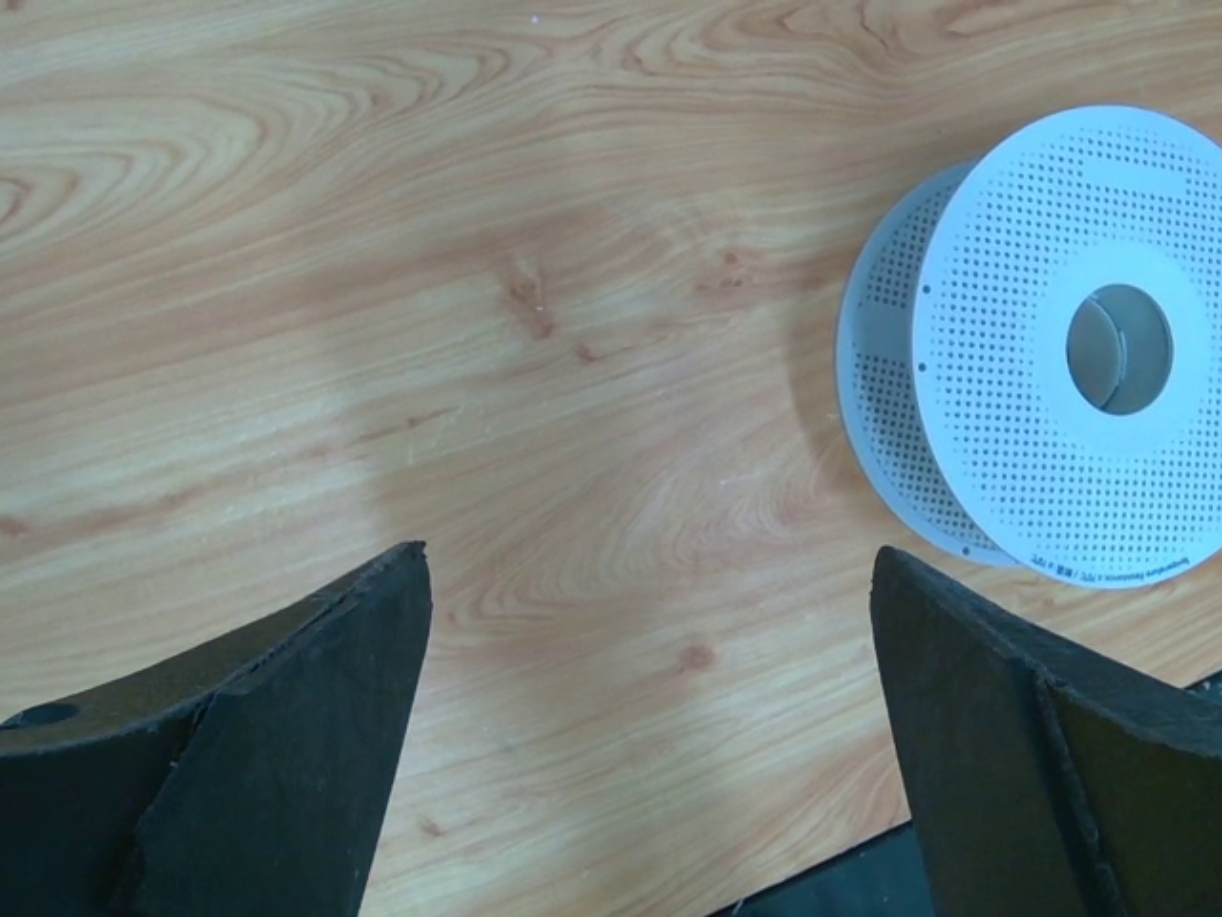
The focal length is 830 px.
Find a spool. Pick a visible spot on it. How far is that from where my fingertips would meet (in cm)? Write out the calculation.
Where the fingertips would meet: pixel (648, 563), depth ≈ 14.9 cm
Spool: pixel (997, 411), depth ≈ 32.6 cm
Ahead = object depth - fingertip depth = 32.6 - 14.9 = 17.7 cm
Right of the fingertips ≈ 13.6 cm
Down from the fingertips ≈ -3.9 cm
Distance = √(ahead² + right² + down²) = √(17.7² + 13.6² + (-3.9)²) = 22.7 cm
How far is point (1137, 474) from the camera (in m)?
0.344
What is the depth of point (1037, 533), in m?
0.332
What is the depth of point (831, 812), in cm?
38.6
